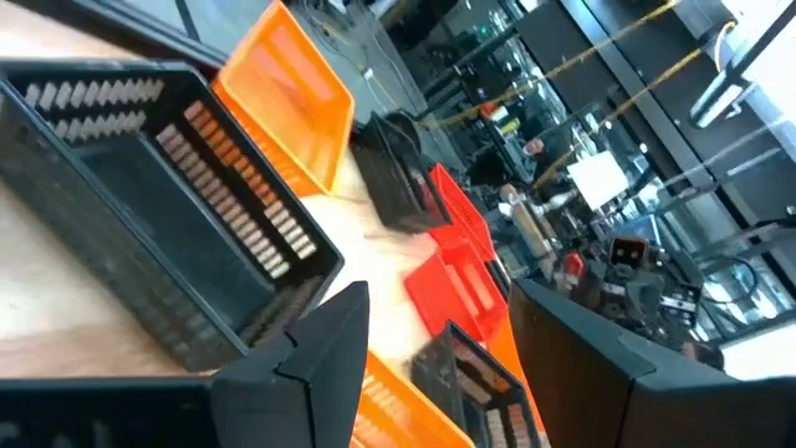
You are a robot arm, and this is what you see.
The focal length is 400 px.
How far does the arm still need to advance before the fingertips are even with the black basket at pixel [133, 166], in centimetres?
13.8 centimetres.
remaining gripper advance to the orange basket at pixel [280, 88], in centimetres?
31.9 centimetres.
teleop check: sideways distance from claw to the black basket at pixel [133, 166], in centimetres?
Left 17.0 centimetres.
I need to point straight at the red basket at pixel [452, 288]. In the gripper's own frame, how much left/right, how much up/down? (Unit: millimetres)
Right 42 millimetres, down 149 millimetres.
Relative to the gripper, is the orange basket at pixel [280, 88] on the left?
Yes.
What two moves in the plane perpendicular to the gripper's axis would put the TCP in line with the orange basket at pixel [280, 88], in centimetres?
Left 13.0 centimetres, up 4.9 centimetres.
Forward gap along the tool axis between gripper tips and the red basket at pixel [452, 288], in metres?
0.282 metres.
